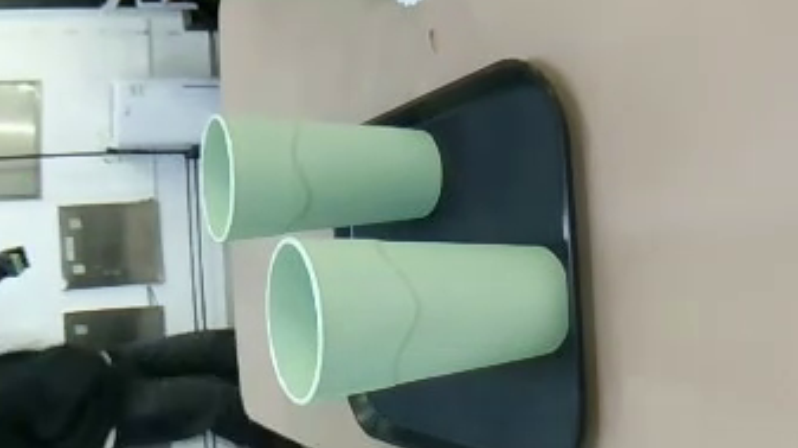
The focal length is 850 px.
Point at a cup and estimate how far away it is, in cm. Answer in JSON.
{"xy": [365, 314], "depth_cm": 41.5}
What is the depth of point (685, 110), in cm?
39.2
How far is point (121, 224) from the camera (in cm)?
407.4
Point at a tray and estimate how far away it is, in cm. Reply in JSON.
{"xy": [507, 420], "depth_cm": 55.6}
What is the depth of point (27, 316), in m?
3.899
